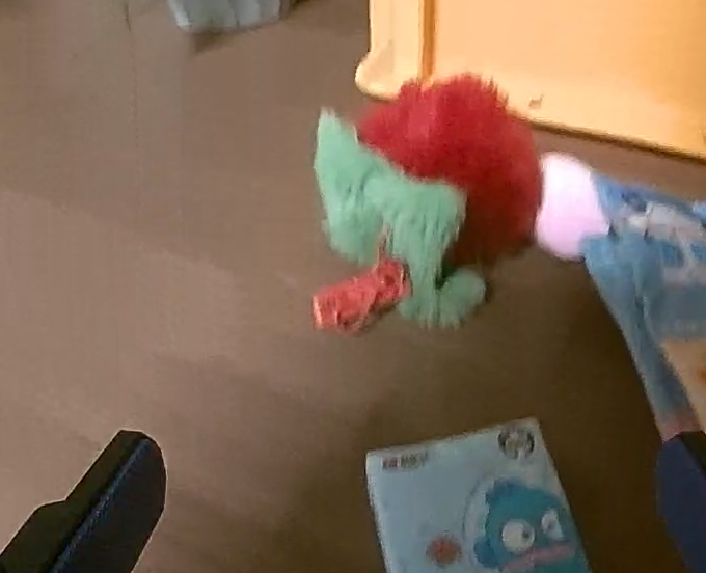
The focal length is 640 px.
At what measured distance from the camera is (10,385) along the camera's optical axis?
0.746ft

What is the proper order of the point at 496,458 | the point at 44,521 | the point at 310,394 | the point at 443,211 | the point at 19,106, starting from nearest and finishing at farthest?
1. the point at 44,521
2. the point at 496,458
3. the point at 443,211
4. the point at 310,394
5. the point at 19,106

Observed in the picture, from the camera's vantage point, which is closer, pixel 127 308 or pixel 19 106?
pixel 127 308

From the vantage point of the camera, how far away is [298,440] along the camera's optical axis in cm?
20.8

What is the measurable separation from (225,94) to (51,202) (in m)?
0.12

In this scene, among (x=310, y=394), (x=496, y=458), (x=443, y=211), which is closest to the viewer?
(x=496, y=458)

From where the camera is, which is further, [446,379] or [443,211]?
[446,379]

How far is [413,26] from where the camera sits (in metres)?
0.30

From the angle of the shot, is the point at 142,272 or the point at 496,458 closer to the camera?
the point at 496,458

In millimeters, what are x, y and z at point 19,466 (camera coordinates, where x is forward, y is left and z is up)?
(203, 122, -66)

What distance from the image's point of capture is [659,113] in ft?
0.94

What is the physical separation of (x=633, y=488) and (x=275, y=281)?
0.16m

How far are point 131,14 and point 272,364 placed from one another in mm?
373

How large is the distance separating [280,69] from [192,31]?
0.10 m

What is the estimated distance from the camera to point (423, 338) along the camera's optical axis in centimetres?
23.3

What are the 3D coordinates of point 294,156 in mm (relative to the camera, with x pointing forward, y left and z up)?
(314, 30, 65)

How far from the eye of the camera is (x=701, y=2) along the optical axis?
0.24 metres

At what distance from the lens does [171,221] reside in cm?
28.6

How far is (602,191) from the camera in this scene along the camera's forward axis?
22.6 cm

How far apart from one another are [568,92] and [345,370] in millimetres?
186

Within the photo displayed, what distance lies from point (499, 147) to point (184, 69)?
25.9 centimetres

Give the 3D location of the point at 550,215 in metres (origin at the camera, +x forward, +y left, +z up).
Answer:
(0.233, -0.075, 0.027)

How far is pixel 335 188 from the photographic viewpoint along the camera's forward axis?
225mm
